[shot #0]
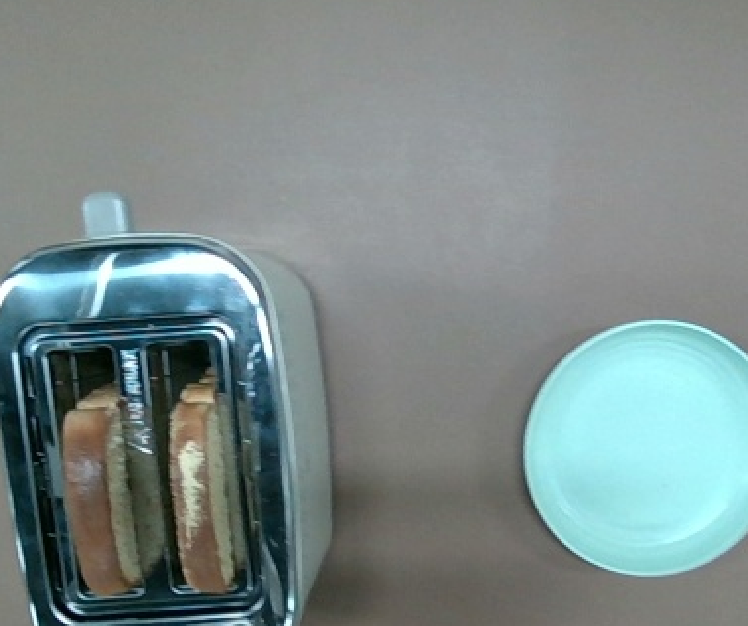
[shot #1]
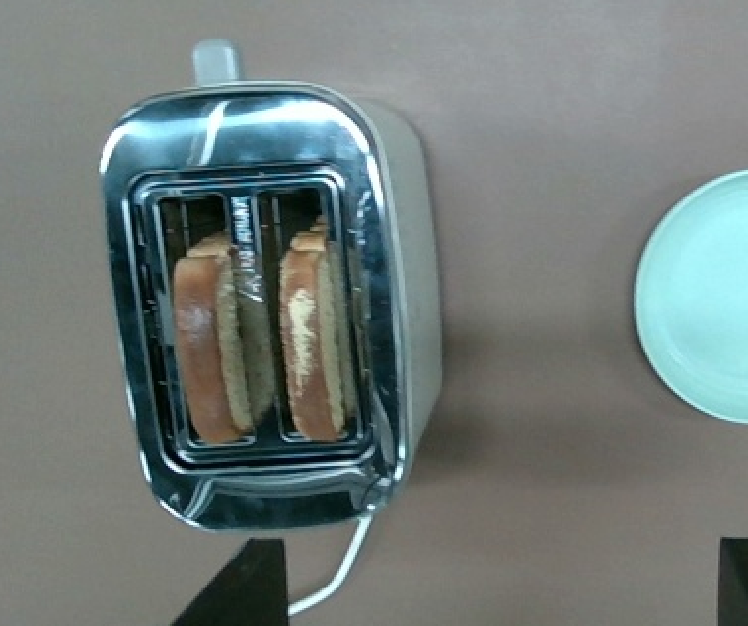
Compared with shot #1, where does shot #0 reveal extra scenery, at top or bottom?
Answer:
Top.
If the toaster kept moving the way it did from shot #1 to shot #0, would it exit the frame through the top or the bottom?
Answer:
The bottom.
